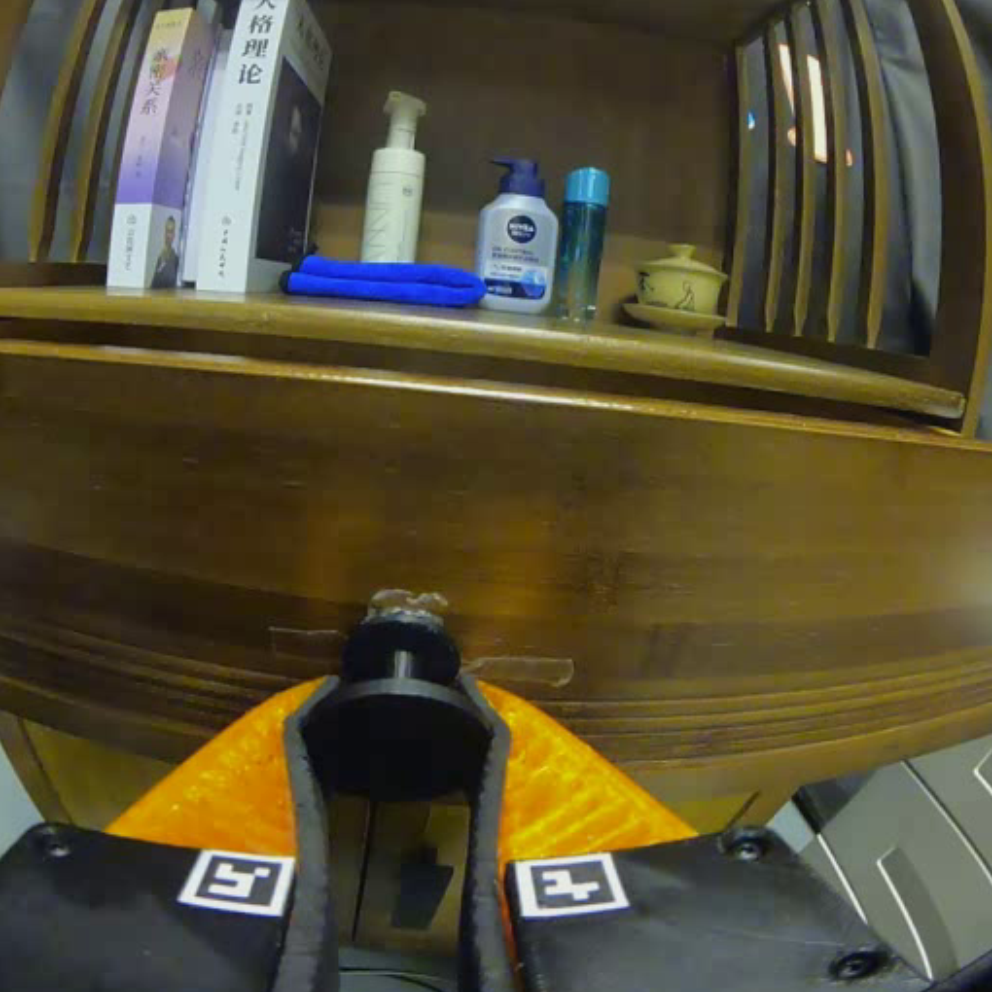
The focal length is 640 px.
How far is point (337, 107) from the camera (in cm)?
56.5
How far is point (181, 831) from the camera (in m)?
0.08
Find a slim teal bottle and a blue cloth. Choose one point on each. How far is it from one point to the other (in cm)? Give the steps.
Slim teal bottle: at (586, 185), depth ~ 48.1 cm
Blue cloth: at (413, 283), depth ~ 45.9 cm
Difference in the image plane ~ 18.2 cm
Depth difference = 48.1 - 45.9 = 2.2 cm
Total distance = sqrt(difference in the image plane**2 + depth difference**2) = sqrt(18.2**2 + 2.2**2) = 18.3 cm
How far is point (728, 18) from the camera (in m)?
0.42
